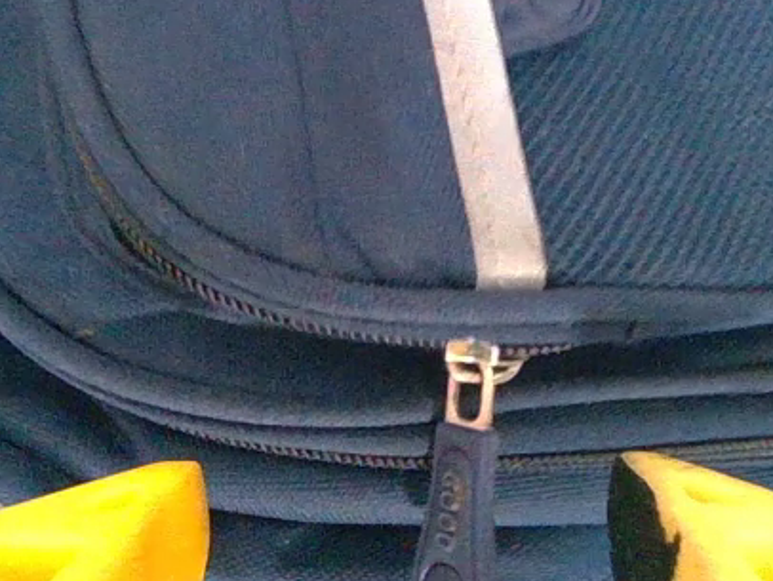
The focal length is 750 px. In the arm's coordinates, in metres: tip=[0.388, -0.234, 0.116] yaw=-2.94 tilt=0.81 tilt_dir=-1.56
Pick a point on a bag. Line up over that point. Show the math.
Bag: at (233, 174)
Going straight down, the gripper lands at: (370, 493)
Gap right in the image ~ -0.023 m
Gap up in the image ~ 0.040 m
Image right, in the arm's axes = (cos(yaw), sin(yaw)) = (cos(-2.94), sin(-2.94)) = (-0.980, -0.200)
Image up, in the arm's axes = (-sin(yaw), cos(yaw)) = (0.200, -0.980)
Move = gap right * image right + gap up * image up = -0.023 * (-0.980, -0.200) + 0.040 * (0.200, -0.980) = (0.031, -0.035) m
New position = tip + move = (0.388, -0.234) + (0.031, -0.035) = (0.419, -0.269) m
Distance to move = sqrt(0.031**2 + (-0.035)**2) = 0.047 m
Lined up before moving (within 0.02 m)? 0.047 >= 0.02, so no
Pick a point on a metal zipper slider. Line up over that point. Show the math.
Metal zipper slider: at (455, 551)
Going straight down, the gripper lands at: (370, 493)
Gap right in the image ~ 0.010 m
Gap up in the image ~ -0.008 m
Image right, in the arm's axes = (cos(yaw), sin(yaw)) = (cos(-2.94), sin(-2.94)) = (-0.980, -0.200)
Image up, in the arm's axes = (-sin(yaw), cos(yaw)) = (0.200, -0.980)
Move = gap right * image right + gap up * image up = 0.010 * (-0.980, -0.200) + (-0.008) * (0.200, -0.980) = (-0.011, 0.006) m
New position = tip + move = (0.388, -0.234) + (-0.011, 0.006) = (0.377, -0.228) m
Distance to move = sqrt((-0.011)**2 + 0.006**2) = 0.013 m
Lined up before moving (within 0.02 m)? 0.013 < 0.02, so yes
